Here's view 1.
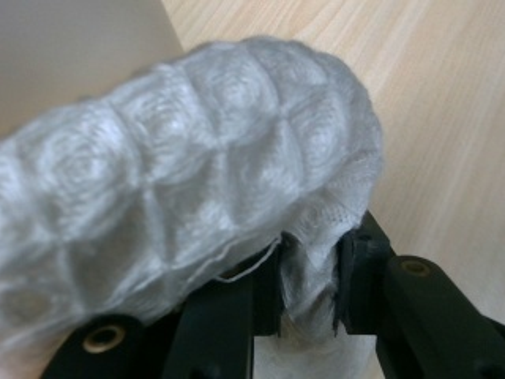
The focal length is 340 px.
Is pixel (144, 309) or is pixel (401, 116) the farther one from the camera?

pixel (401, 116)

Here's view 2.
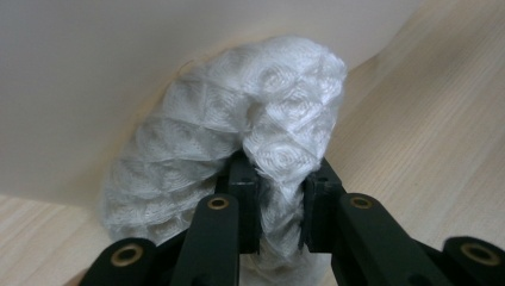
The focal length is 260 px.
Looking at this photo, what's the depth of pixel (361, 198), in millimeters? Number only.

72

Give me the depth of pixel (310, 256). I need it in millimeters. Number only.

92

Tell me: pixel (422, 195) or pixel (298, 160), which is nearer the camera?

pixel (298, 160)

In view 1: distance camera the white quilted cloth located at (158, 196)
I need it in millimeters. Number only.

61

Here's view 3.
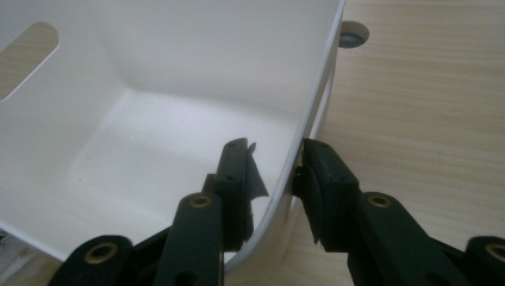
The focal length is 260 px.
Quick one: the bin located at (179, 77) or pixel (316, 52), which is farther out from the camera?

bin located at (179, 77)

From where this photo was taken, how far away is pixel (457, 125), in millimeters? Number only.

231

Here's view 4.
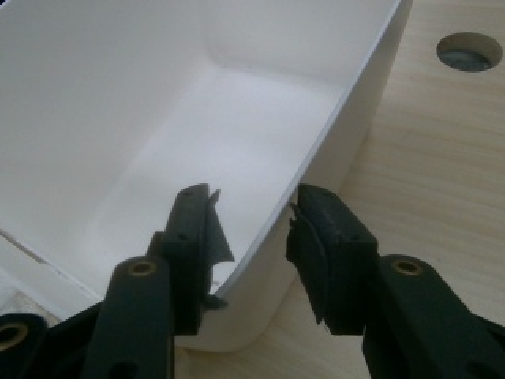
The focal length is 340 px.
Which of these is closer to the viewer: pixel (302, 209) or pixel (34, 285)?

pixel (302, 209)

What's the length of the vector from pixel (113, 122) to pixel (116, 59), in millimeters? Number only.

48

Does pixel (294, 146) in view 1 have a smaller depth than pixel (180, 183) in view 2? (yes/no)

yes

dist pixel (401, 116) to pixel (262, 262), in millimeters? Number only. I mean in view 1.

134

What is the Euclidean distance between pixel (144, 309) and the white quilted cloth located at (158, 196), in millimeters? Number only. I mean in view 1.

21

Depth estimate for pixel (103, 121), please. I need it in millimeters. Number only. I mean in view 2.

85

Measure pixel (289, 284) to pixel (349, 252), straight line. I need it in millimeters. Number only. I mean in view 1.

17

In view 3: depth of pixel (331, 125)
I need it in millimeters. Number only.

253

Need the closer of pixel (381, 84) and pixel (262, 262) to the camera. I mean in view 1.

pixel (262, 262)

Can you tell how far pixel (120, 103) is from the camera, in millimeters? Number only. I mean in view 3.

298

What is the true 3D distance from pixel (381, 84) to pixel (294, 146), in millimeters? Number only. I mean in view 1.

136

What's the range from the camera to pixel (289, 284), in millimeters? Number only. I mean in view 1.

82

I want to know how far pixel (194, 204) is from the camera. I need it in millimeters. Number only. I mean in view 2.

94

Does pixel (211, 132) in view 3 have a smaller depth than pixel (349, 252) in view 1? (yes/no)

no

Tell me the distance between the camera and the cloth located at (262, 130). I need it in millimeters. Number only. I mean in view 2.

83

